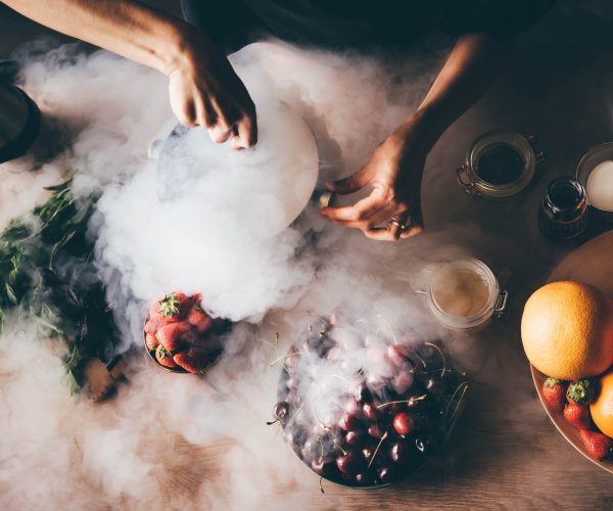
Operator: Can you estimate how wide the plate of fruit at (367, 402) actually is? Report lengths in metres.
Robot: 0.211 metres
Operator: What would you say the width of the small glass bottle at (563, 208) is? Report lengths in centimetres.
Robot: 5.3 centimetres
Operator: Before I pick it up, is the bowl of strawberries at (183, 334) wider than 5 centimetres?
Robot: Yes
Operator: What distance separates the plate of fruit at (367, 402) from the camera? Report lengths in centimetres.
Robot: 86.2 centimetres
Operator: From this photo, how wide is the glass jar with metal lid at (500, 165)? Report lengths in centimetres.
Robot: 10.2 centimetres
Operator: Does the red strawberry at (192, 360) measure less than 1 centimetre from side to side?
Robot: No
